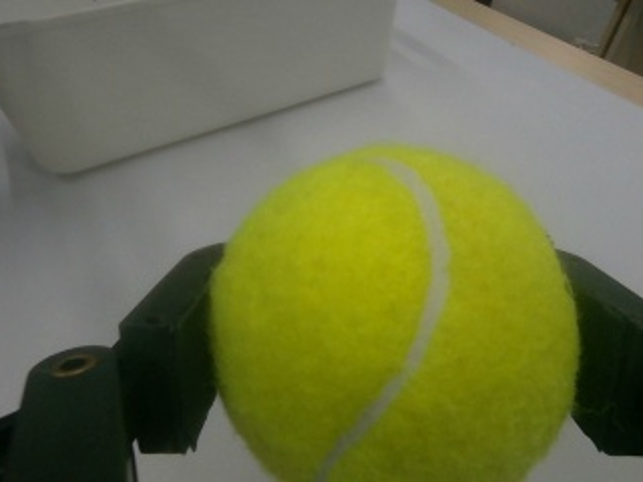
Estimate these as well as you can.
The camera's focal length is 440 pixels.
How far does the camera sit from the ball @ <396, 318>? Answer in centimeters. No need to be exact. 6
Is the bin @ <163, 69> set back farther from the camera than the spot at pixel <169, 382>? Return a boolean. true
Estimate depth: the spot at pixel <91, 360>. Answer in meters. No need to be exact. 0.06
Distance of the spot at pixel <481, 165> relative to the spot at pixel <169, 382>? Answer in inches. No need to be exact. 11
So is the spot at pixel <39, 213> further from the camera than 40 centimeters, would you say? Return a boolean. false
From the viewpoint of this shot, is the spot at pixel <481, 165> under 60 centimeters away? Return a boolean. true
